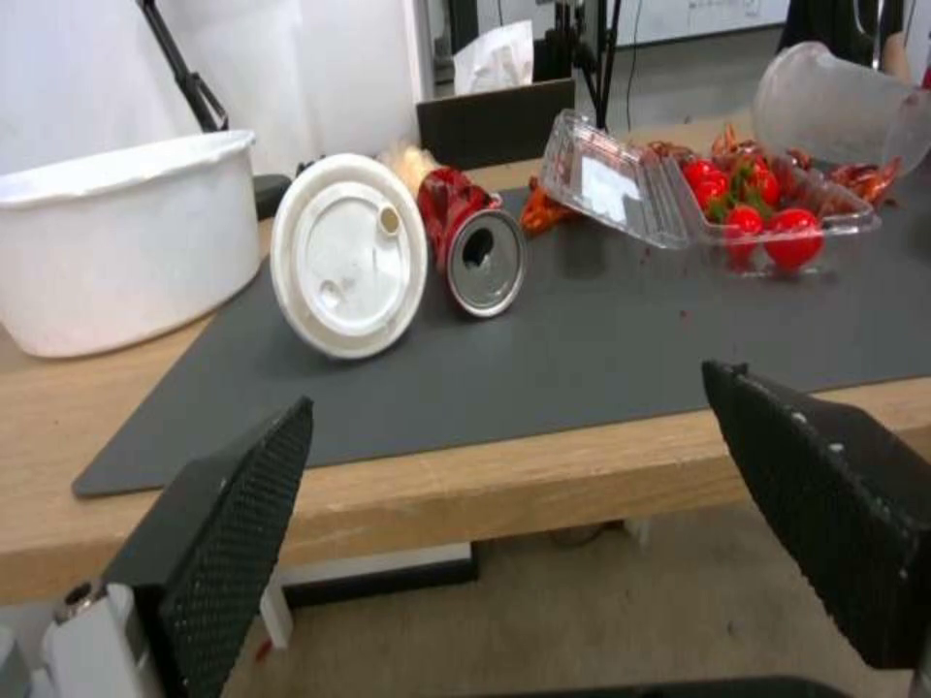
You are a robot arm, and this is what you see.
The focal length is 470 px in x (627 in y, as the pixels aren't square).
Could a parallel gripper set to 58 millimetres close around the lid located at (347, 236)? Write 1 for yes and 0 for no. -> 0
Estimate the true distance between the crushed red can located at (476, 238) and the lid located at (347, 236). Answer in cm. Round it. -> 8 centimetres
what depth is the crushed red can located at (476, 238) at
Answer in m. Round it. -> 0.30 metres
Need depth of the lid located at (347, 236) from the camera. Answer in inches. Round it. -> 10 inches
